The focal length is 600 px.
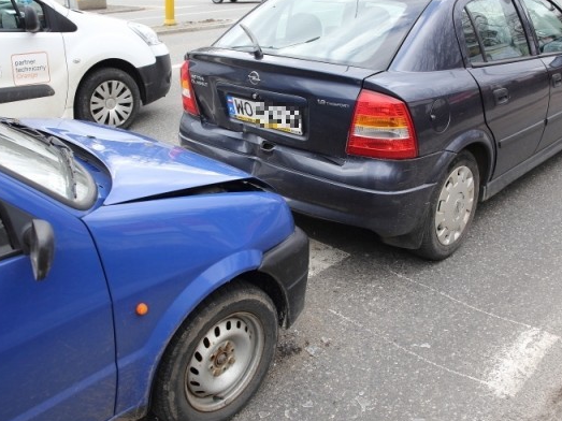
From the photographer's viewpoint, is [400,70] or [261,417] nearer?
[261,417]

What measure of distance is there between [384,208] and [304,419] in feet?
3.97

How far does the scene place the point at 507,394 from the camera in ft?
8.69

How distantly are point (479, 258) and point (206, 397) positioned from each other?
2.17 metres

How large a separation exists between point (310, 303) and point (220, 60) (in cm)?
157

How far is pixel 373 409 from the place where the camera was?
256 cm

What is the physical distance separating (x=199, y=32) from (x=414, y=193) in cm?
1250

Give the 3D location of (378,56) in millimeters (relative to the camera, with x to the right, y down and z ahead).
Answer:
(552, -870, 3338)

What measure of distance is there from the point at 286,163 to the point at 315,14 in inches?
43.7

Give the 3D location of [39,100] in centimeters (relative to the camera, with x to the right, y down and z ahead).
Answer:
(-216, -99, 537)

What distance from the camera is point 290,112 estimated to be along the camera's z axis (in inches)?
131

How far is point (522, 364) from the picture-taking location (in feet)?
9.30

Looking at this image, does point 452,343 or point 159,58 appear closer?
point 452,343

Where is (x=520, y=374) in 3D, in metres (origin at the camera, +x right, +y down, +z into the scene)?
(1.10, 0.75, 2.77)

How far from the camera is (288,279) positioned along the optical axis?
98.8 inches

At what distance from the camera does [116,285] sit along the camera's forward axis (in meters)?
1.84

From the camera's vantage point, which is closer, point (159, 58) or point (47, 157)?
point (47, 157)

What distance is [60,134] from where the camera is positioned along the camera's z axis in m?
2.61

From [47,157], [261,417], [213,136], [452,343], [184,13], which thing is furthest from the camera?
[184,13]

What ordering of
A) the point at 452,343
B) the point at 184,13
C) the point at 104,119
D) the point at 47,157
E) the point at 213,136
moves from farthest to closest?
1. the point at 184,13
2. the point at 104,119
3. the point at 213,136
4. the point at 452,343
5. the point at 47,157

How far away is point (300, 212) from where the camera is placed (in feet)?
11.4

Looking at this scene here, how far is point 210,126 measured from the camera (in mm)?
3838

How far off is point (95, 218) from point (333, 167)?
5.58 ft
